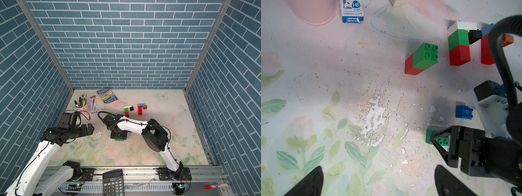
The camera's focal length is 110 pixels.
How far apart are the jaw tips and the floral table covering at (272, 99)? Reply in plain English.
Looks like 24.7 cm.
